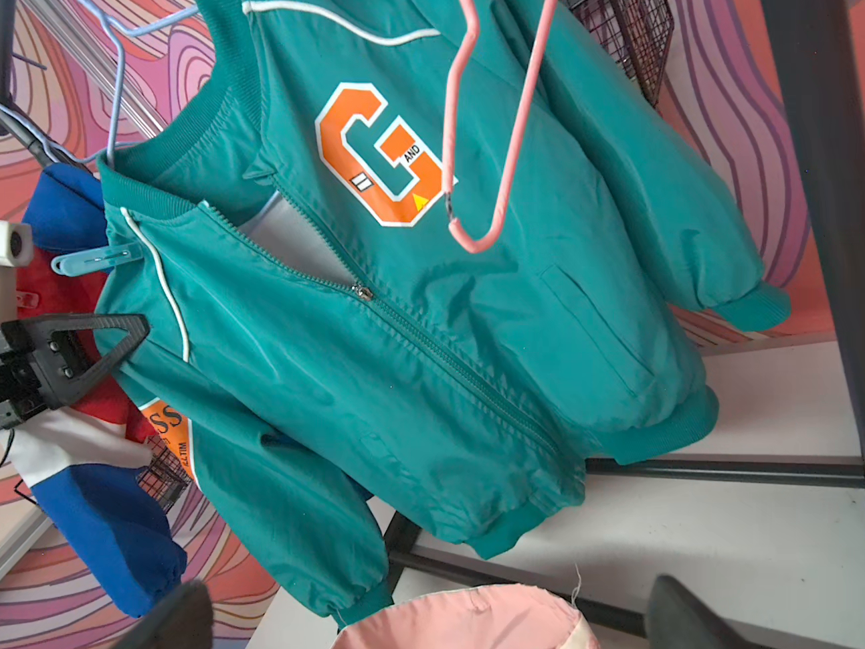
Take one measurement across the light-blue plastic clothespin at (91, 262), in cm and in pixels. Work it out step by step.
Actual size ≈ 7.5 cm
Endpoints: (53, 270), (141, 252)
Size in the image = √((141 − 53)² + (270 − 252)²) = 90 px
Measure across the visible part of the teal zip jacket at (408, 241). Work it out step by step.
Actual size ≈ 42.7 cm
Endpoints: (183, 413), (625, 77)
Size in the image = √((625 − 183)² + (413 − 77)²) = 555 px
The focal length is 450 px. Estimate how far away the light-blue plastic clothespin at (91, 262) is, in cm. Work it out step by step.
Distance from the camera = focal length × actual size / size in the image = 450 × 7.5 / 90 = 37.5 cm
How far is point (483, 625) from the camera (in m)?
0.414
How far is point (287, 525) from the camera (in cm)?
43.5
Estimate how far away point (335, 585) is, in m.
0.442
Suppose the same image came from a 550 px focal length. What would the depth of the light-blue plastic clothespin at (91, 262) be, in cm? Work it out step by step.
Distance from the camera = focal length × actual size / size in the image = 550 × 7.5 / 90 = 45.8 cm
